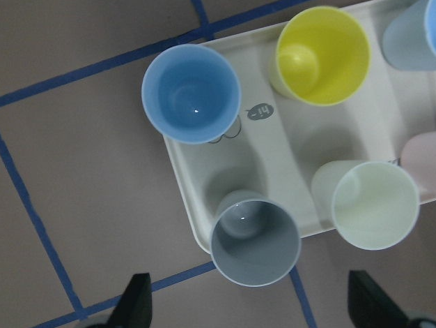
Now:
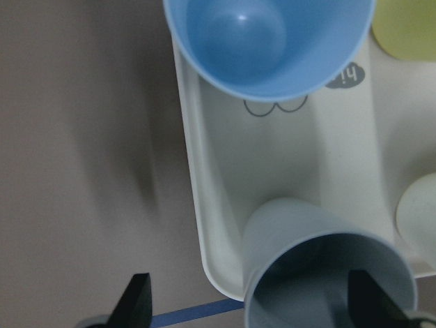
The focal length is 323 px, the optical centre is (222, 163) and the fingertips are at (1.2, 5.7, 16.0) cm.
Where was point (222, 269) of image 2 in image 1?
[207, 238]
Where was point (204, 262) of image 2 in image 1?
[195, 235]
